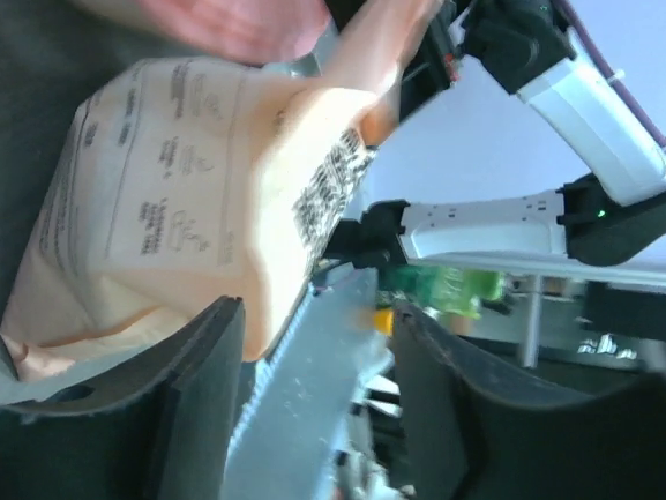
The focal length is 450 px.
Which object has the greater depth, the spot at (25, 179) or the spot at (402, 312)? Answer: spot at (25, 179)
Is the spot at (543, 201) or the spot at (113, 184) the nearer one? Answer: spot at (113, 184)
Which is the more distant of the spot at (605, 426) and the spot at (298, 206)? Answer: spot at (298, 206)
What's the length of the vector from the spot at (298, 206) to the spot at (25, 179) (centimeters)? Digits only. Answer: 18.1
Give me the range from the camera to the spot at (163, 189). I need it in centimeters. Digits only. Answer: 20.4
